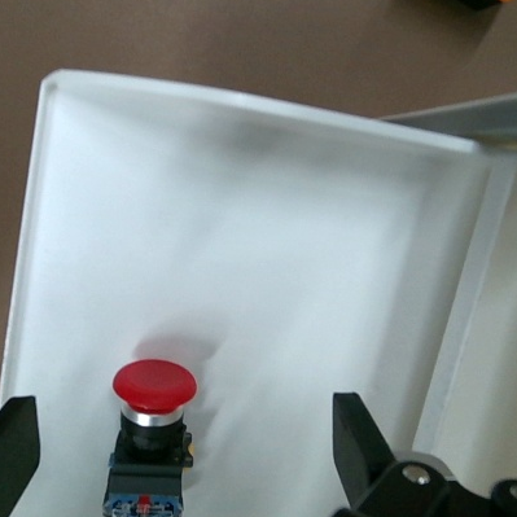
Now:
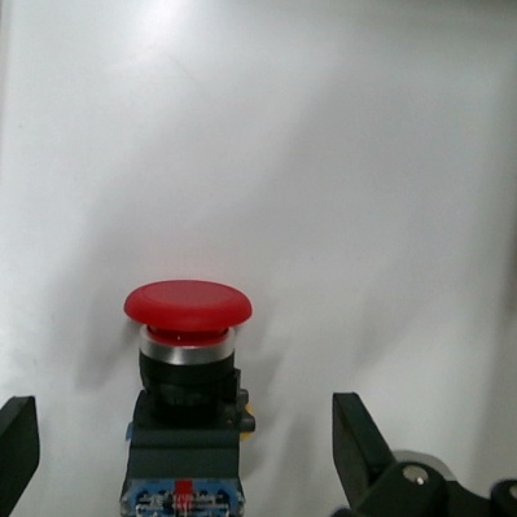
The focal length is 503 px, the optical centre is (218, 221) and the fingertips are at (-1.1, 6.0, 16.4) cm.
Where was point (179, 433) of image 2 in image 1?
[143, 467]
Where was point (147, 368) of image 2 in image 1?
[125, 424]
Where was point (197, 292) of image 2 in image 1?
[162, 377]
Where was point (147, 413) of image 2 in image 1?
[123, 452]
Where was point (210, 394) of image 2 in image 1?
[165, 443]
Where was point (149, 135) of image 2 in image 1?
[136, 263]
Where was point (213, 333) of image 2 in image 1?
[170, 408]
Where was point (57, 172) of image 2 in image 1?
[70, 284]
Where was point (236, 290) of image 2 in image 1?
[186, 371]
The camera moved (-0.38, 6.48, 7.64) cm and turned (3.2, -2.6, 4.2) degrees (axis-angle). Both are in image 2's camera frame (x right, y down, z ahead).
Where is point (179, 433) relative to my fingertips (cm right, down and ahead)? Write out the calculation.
In image 1: (143, 467)
Lens distortion: small
Corrected for the turn = (143, 467) rotated by (-3.2, 2.6, -4.2) degrees = (184, 506)
Shift in y = 506 − 433 = 73 px
Pixels from centre = 506 − 221 = 285 px
Depth = (focal length × move down − pixels from centre × move ahead) ÷ shift = (503 × 6.48 − 285 × 7.64) ÷ 73 = (3259.44 − 2177.4) ÷ 73 = 1082.04 ÷ 73 = 14.8 cm
Right of the camera = (x − centre x) × depth ÷ focal length = (179 − 218) × 14.8 ÷ 503 = -1.1 cm
Down from the camera = (y − centre y) × depth ÷ focal length = (433 − 221) × 14.8 ÷ 503 = 6.2 cm
Offset = (right, down, depth) − fingertips = (-1.1, 6.2, 14.8) − (-1.1, 6.0, 16.4) = (0.0, 0.2, -1.6) cm
Between the fingers? yes
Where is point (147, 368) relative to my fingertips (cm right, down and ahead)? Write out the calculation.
In image 1: (125, 424)
Lens distortion: small
Corrected for the turn = (125, 424) rotated by (-3.2, 2.6, -4.2) degrees = (163, 462)
Shift in y = 462 − 368 = 94 px
Pixels from centre = 462 − 221 = 241 px
Depth = (focal length × move down − pixels from centre × move ahead) ÷ shift = (503 × 6.48 − 241 × 7.64) ÷ 94 = (3259.44 − 1841.24) ÷ 94 = 1418.2 ÷ 94 = 15.1 cm
Right of the camera = (x − centre x) × depth ÷ focal length = (147 − 218) × 15.1 ÷ 503 = -2.1 cm
Down from the camera = (y − centre y) × depth ÷ focal length = (368 − 221) × 15.1 ÷ 503 = 4.4 cm
Offset = (right, down, depth) − fingertips = (-2.1, 4.4, 15.1) − (-1.1, 6.0, 16.4) = (-1.0, -1.6, -1.3) cm
Between the fingers? maybe
